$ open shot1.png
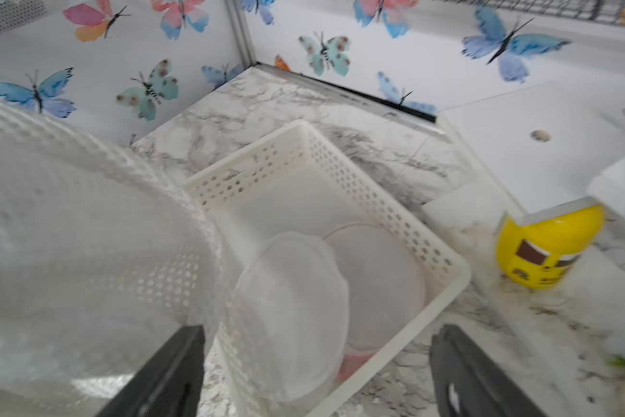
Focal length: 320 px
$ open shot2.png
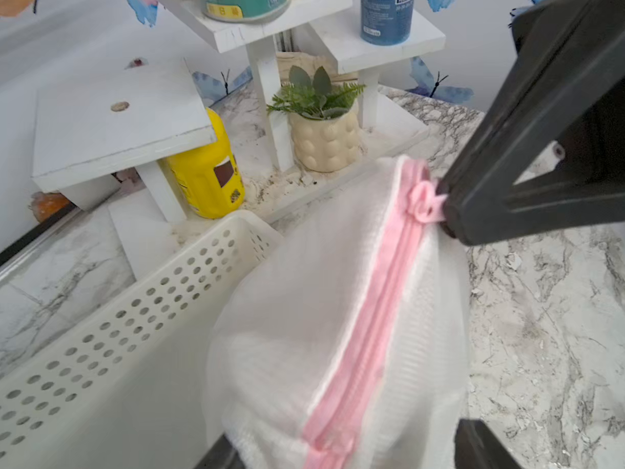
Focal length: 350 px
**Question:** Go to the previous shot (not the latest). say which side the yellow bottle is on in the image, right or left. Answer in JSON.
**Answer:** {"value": "right"}

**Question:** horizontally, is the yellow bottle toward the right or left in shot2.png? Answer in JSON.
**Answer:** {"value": "left"}

